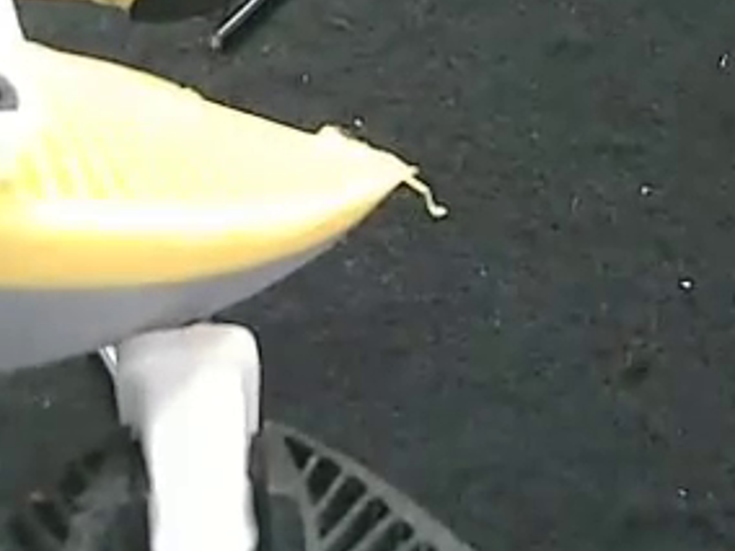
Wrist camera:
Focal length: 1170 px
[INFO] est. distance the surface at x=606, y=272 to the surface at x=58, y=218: 16.5 cm.
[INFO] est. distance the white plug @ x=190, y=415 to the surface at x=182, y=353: 0.6 cm.
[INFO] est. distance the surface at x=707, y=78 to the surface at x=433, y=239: 8.3 cm.
